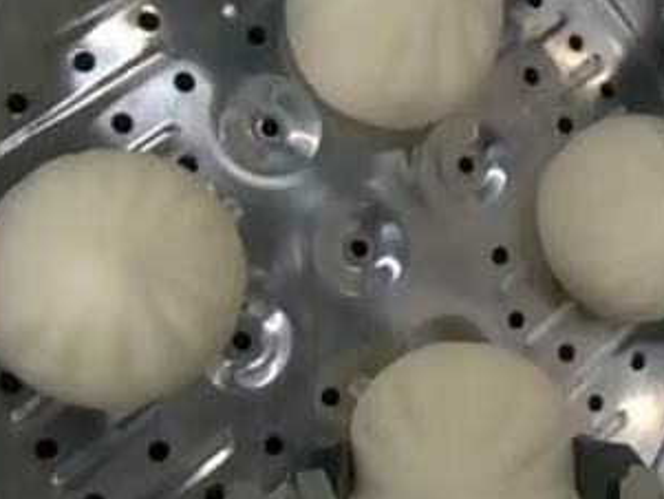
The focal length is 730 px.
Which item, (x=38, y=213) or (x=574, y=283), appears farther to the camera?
(x=574, y=283)

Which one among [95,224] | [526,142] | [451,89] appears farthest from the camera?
[526,142]

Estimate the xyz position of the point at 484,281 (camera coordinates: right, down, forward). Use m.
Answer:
(0.056, 0.012, 0.261)

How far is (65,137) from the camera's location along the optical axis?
24.8cm

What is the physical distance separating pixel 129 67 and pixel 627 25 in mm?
179

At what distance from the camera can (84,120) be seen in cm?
25.0

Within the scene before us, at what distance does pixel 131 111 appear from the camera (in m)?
0.253

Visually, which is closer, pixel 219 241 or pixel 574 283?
pixel 219 241

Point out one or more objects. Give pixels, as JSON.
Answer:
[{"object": "baozi", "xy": [464, 438]}]

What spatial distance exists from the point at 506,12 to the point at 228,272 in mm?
146

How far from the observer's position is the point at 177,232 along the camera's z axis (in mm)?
210

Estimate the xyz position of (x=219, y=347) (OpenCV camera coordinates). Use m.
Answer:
(-0.033, 0.030, 0.226)

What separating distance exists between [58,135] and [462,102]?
131 millimetres

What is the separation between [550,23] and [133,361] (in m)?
0.191

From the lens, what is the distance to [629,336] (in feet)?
0.858

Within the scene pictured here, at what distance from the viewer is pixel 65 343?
0.204m

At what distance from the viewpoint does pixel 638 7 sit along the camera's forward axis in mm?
258

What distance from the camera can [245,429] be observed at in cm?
24.7
